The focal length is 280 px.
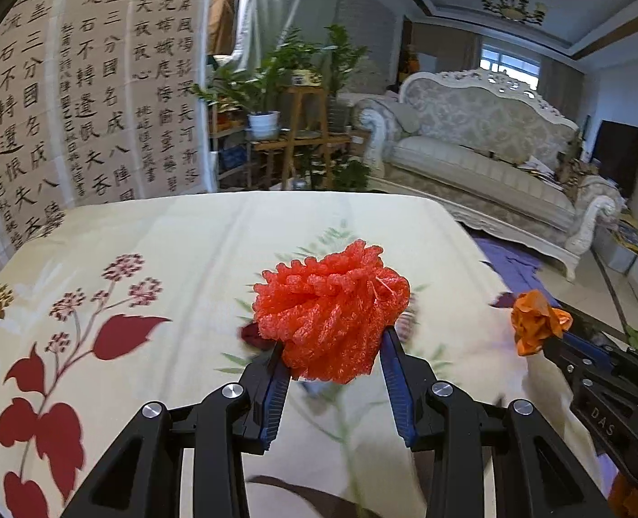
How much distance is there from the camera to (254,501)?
4.40 inches

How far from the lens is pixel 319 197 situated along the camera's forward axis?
430 mm

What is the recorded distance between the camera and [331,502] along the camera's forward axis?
11.4 cm

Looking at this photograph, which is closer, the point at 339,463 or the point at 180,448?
the point at 180,448

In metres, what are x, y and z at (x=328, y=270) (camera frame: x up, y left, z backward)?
(-0.005, -0.004, -0.110)

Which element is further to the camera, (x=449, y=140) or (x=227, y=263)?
(x=449, y=140)

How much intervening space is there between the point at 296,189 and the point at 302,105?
487mm

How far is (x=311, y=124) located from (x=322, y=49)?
421 millimetres

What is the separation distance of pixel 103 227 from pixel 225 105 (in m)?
1.318

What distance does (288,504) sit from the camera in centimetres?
11.3

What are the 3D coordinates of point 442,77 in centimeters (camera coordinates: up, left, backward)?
(155.7, -101.5, -181.7)

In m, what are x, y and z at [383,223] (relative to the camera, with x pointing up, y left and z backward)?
(0.048, -0.088, -0.370)

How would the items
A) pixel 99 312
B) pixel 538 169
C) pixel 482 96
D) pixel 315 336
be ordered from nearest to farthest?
pixel 315 336, pixel 99 312, pixel 538 169, pixel 482 96

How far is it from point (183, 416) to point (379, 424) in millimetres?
135

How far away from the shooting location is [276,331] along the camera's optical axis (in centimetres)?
9.9

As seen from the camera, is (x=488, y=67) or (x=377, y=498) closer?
(x=377, y=498)

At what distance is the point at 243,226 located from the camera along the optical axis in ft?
1.150

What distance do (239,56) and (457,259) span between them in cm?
146.5

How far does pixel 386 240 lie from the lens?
337 mm

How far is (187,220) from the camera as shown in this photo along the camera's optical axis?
359mm

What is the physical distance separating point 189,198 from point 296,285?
0.392m

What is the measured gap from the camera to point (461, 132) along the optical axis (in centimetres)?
179.1

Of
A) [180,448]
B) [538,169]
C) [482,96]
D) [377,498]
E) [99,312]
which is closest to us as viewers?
[180,448]
